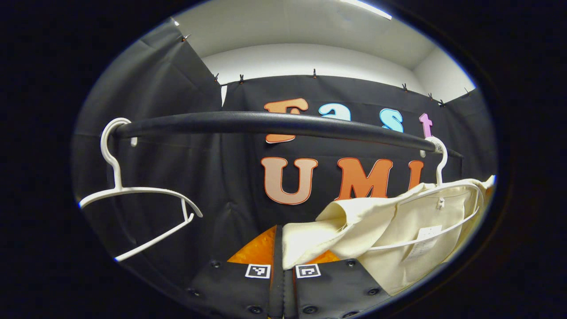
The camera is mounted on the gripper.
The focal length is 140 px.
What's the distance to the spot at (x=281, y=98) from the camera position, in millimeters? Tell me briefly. Measured from the camera, the spot at (x=281, y=98) is 930 mm away.
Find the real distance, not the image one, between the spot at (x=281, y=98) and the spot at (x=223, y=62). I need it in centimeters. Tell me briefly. As the crow flies, the spot at (x=281, y=98) to the spot at (x=223, y=62) is 92.0 cm.
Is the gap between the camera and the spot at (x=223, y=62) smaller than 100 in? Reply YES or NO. YES
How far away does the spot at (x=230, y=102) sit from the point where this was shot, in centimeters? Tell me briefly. The range from the camera to the spot at (x=230, y=102) is 97.6 cm.
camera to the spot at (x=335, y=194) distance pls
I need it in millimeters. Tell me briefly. In this image, the depth of the spot at (x=335, y=194) is roughly 795 mm.
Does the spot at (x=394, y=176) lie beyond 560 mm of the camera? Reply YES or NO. YES
